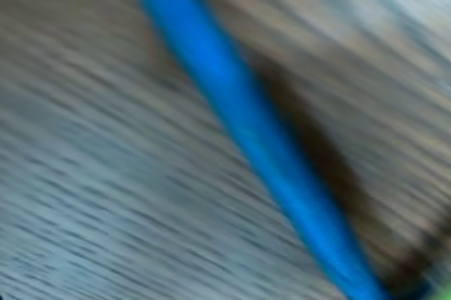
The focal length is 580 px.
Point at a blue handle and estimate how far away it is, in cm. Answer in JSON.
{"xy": [197, 39], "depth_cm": 12.2}
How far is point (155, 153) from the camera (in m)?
0.14
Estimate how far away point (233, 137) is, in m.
0.14
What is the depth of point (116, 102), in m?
0.14
